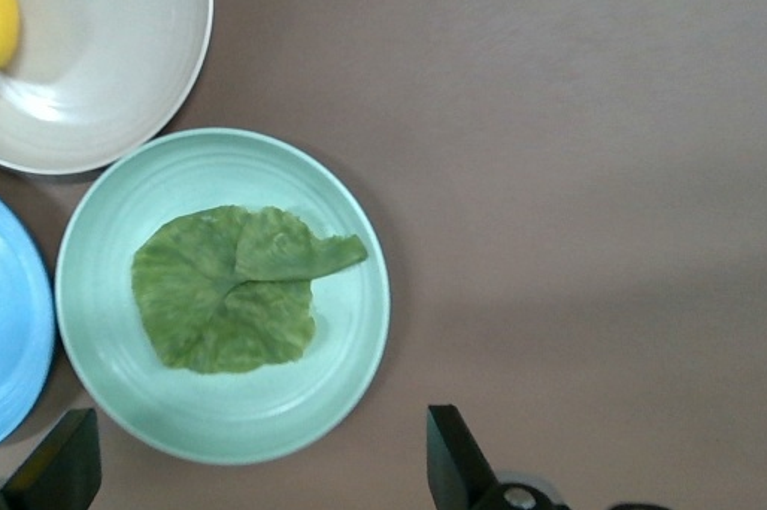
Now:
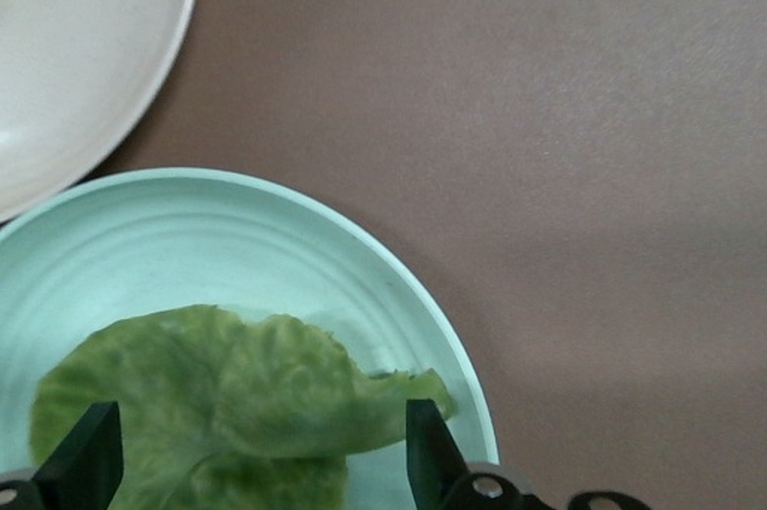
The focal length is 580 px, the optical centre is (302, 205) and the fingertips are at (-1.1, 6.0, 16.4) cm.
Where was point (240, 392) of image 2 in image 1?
[249, 249]
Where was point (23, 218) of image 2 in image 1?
[119, 162]
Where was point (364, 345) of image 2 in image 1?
[318, 223]
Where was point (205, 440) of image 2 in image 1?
[231, 277]
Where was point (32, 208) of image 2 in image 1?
[124, 155]
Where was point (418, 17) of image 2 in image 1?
[346, 29]
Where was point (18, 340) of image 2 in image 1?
[119, 232]
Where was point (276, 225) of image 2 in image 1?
[266, 158]
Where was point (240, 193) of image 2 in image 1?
[244, 140]
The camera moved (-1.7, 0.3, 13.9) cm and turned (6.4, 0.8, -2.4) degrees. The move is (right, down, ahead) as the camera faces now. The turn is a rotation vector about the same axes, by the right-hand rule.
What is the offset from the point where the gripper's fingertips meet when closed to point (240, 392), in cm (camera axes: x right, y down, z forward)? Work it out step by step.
In image 1: (249, 249)
Lens distortion: small
With the camera's turn undone = (249, 249) rotated by (-6.4, -0.8, 2.4) degrees = (237, 313)
Parallax in y = 313 - 392 = -79 px
Pixels from centre = 313 - 205 = 108 px
Depth = (focal length * move down - pixels from centre * move ahead) / parallax = (580 * 0.3 - 108 * 13.9) / (-79) = (174 - 1501.2) / (-79) = -1327.2 / (-79) = 16.8 cm
Right of the camera = (x - centre x) * depth / focal length = (240 - 302) * 16.8 / 580 = -1.8 cm
Down from the camera = (y - centre y) * depth / focal length = (392 - 205) * 16.8 / 580 = 5.4 cm
From the fingertips = (right, down, depth) - fingertips = (-1.8, 5.4, 16.8) - (-1.1, 6.0, 16.4) = (-0.7, -0.6, 0.4) cm
Between the fingers? yes
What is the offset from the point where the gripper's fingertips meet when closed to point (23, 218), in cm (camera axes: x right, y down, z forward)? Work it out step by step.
In image 1: (119, 162)
Lens distortion: small
With the camera's turn undone = (119, 162) rotated by (-6.4, -0.8, 2.4) degrees = (111, 219)
Parallax in x = 111 - 23 = 88 px
Pixels from centre = 111 - 302 = -191 px
Depth = (focal length * move right - pixels from centre * move ahead) / parallax = (580 * (-1.7) - (-191) * 13.9) / 88 = (-986 - (-2654.9)) / 88 = 1668.9 / 88 = 19.0 cm
Right of the camera = (x - centre x) * depth / focal length = (23 - 302) * 19.0 / 580 = -9.1 cm
Down from the camera = (y - centre y) * depth / focal length = (218 - 205) * 19.0 / 580 = 0.4 cm
From the fingertips = (right, down, depth) - fingertips = (-9.1, 0.4, 19.0) - (-1.1, 6.0, 16.4) = (-8.0, -5.6, 2.6) cm
Between the fingers? no
